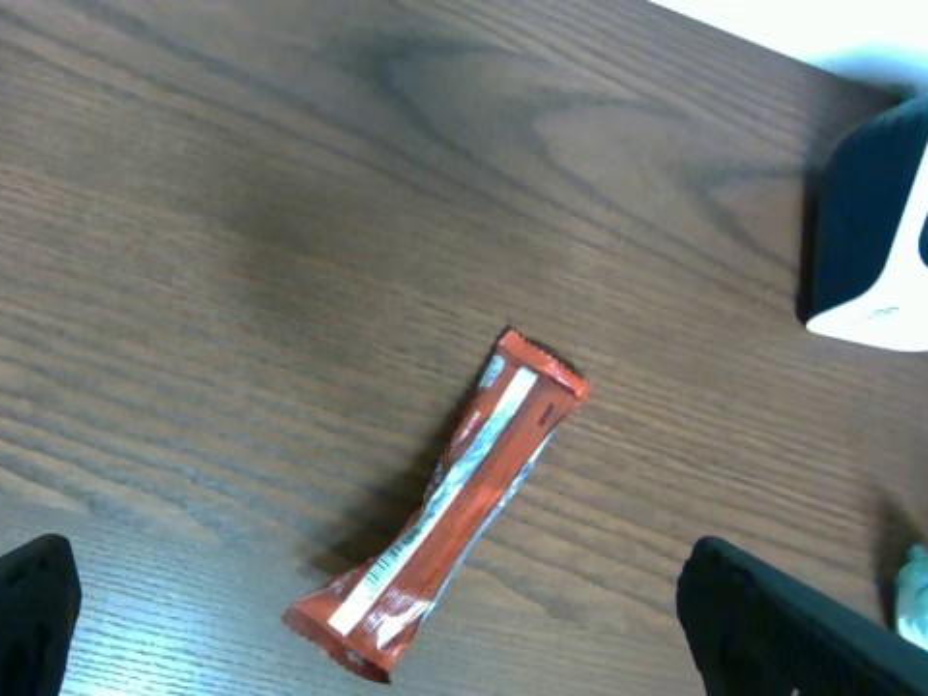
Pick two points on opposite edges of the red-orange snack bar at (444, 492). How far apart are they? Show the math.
Real span ≈ 17.4 cm
Endpoints: (330, 656), (544, 350)
Span in pixels = √((544 − 330)² + (656 − 350)²) = 373 px
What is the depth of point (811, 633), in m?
0.067
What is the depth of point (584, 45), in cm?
35.5
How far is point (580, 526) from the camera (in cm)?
31.6
